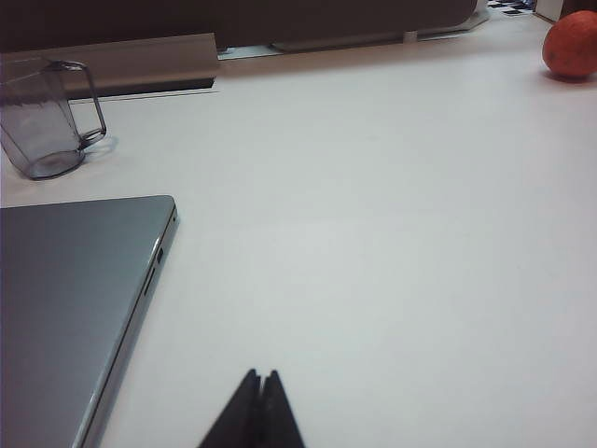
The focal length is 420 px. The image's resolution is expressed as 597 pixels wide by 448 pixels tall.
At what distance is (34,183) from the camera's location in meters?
0.437

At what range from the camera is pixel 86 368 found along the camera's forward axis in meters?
0.224

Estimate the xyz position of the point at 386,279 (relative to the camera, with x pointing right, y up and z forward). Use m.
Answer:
(0.056, -0.038, 0.284)

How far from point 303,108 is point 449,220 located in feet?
0.887

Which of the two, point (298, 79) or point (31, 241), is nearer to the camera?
point (31, 241)

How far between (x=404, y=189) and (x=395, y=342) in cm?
16.0

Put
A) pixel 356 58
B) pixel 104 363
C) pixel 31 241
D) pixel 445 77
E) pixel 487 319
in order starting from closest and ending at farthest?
1. pixel 104 363
2. pixel 487 319
3. pixel 31 241
4. pixel 445 77
5. pixel 356 58

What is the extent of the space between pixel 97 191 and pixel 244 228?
169mm

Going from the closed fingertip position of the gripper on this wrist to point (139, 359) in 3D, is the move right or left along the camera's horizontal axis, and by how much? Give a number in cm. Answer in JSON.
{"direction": "left", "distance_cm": 8.8}

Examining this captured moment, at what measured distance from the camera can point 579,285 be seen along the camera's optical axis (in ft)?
0.874

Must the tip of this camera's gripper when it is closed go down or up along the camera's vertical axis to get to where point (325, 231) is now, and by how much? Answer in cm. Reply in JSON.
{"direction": "up", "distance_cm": 3.1}

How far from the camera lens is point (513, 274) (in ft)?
0.910

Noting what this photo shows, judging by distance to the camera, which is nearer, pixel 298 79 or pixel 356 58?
pixel 298 79

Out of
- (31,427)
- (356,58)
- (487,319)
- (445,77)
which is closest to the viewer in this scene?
(31,427)

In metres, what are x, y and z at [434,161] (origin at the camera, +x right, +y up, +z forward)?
(0.123, 0.058, 0.400)

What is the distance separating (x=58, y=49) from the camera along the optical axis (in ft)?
2.202

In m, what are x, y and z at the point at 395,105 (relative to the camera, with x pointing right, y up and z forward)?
(0.110, 0.140, 0.510)

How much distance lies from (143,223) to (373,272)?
0.579ft

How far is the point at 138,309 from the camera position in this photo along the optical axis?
10.51 inches

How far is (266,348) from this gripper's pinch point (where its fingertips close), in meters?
0.157

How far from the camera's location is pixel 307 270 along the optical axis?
29.7 centimetres

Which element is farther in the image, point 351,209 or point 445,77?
point 445,77

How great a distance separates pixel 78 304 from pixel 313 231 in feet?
0.551

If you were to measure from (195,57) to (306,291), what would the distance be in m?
0.530

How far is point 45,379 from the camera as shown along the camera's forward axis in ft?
0.723

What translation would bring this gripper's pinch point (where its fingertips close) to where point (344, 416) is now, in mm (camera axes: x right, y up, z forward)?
(29, -60, 117)

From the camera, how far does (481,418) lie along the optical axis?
20.6 centimetres
